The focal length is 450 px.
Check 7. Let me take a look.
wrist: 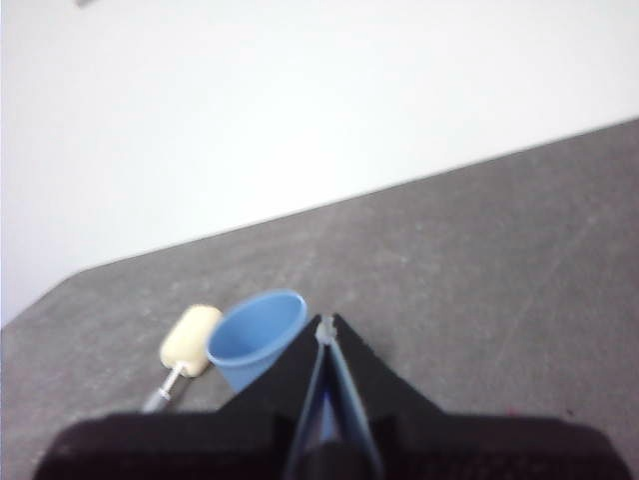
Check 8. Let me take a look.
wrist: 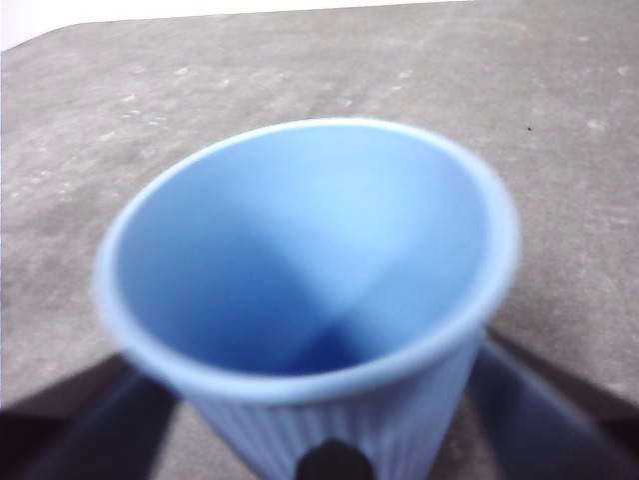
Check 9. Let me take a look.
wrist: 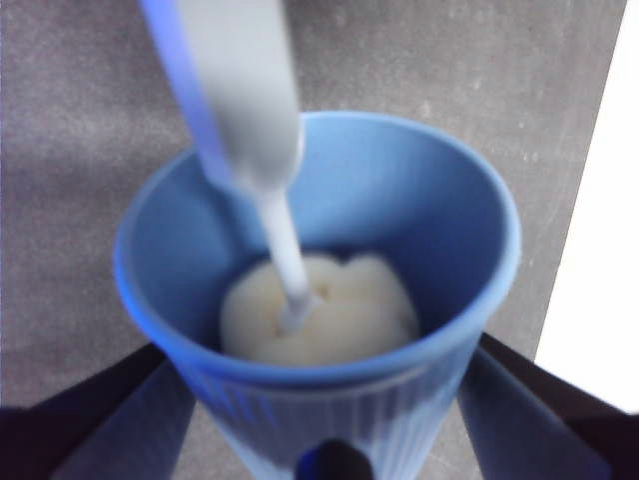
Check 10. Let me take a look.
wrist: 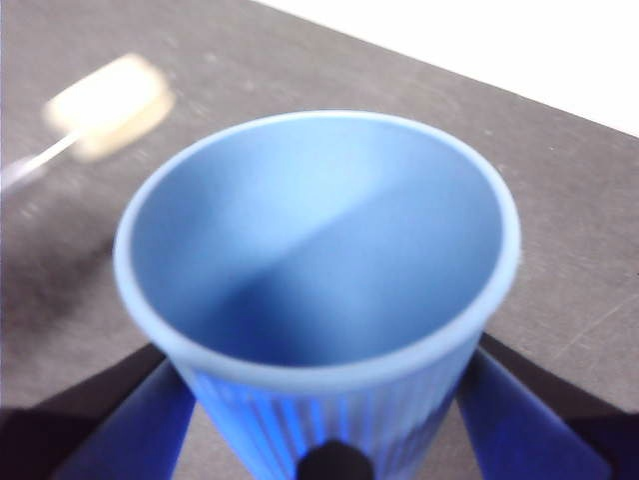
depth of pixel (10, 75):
0.537 metres
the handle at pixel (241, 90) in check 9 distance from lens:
0.089 metres
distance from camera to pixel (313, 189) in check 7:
0.839 metres
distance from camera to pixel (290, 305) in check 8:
0.145 metres
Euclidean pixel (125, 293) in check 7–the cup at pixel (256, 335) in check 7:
0.533 metres
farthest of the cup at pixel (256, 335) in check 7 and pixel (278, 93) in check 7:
pixel (278, 93) in check 7
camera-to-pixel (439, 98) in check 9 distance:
0.329 metres
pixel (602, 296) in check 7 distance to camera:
0.385 metres
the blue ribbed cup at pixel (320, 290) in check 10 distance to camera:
0.142 metres
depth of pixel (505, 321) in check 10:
0.418 metres
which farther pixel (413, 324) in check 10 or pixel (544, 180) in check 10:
pixel (544, 180) in check 10
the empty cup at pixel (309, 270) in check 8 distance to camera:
0.139 metres
